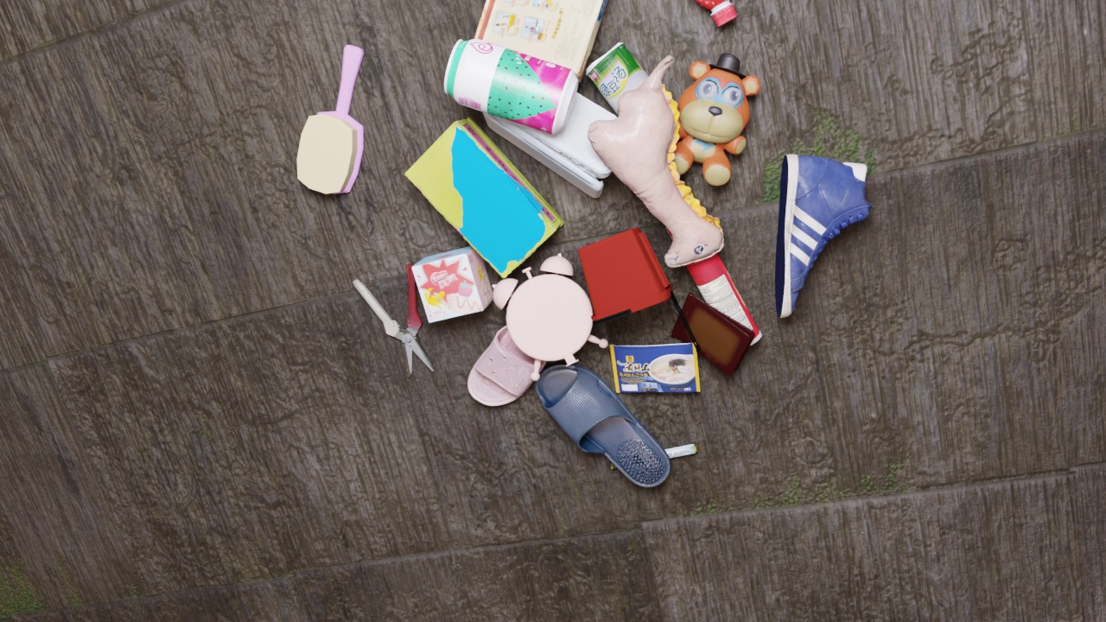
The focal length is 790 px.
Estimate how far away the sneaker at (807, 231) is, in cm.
113.1
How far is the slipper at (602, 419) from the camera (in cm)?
126.1
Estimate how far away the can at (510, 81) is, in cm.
105.9
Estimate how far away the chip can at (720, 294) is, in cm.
118.8
